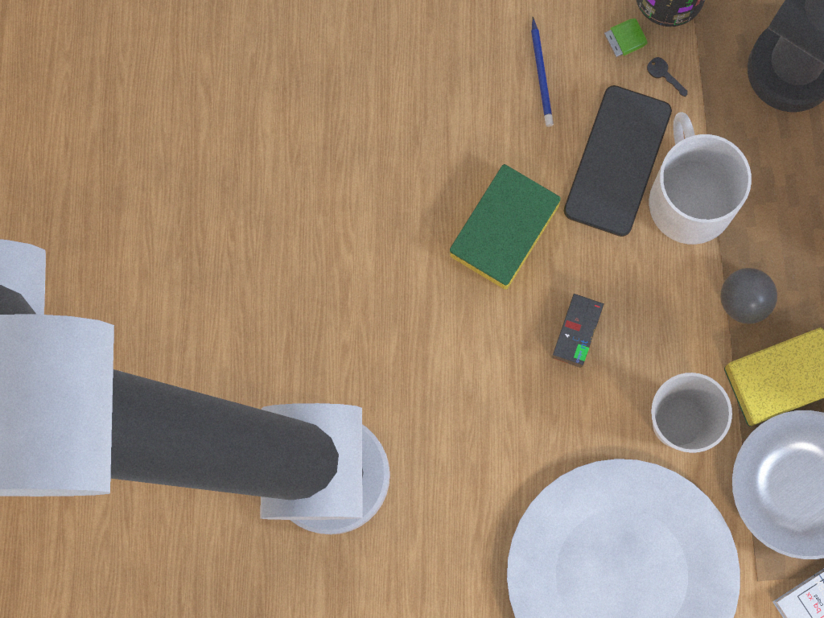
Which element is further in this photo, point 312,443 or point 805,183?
point 805,183

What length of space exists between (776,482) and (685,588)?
0.142 metres

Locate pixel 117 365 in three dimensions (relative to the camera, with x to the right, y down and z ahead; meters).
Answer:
(-0.307, 0.059, 1.669)

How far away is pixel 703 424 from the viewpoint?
162.5cm

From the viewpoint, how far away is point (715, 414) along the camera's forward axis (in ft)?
5.181

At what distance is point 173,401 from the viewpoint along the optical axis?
107.3 cm

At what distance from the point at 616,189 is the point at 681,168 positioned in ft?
0.233

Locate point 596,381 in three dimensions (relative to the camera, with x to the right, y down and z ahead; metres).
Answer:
(0.190, 0.075, 1.645)

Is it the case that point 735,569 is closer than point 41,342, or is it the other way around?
point 41,342

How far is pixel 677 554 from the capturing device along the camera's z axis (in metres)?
1.609

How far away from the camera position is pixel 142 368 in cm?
166.7

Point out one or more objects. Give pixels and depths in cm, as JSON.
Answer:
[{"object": "plug", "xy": [626, 38], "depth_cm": 169.1}, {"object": "key", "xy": [663, 72], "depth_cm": 169.0}]

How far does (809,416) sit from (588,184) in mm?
327

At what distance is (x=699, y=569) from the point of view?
1.602 meters

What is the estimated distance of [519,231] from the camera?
1641mm

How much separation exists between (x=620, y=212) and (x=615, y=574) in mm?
372

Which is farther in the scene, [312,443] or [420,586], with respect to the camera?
[420,586]

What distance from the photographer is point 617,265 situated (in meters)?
1.663
